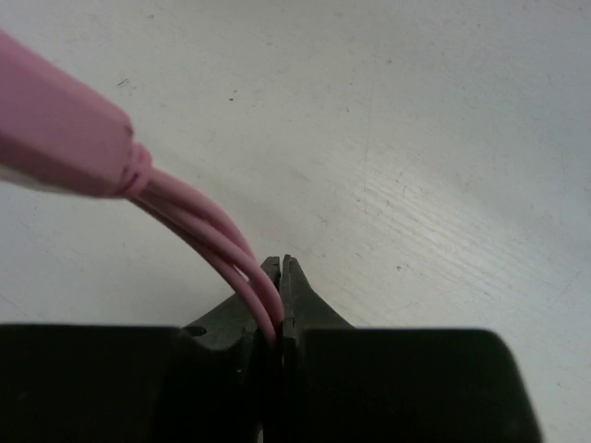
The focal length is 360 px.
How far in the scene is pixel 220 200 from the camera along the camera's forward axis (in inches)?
6.50

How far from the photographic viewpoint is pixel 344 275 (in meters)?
0.16

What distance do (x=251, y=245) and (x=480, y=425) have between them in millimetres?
135

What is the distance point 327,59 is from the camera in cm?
19.1

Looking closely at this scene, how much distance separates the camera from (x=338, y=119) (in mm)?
180

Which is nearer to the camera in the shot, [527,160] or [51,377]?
[51,377]

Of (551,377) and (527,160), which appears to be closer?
(551,377)

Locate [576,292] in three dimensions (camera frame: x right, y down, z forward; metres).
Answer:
(0.123, 0.028, 0.156)

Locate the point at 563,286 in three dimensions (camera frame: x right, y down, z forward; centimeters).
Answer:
(11.7, 2.6, 15.7)

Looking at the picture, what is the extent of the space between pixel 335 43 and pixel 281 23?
3.3 cm

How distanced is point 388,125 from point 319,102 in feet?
0.12

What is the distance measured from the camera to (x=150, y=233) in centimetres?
15.9

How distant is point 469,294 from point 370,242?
1.87 inches

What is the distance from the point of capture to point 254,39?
19.5 centimetres

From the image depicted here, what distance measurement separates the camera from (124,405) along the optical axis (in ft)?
0.10

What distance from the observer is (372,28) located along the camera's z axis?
0.652 feet

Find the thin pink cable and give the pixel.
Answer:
(199, 217)

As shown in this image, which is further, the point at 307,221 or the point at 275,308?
the point at 307,221
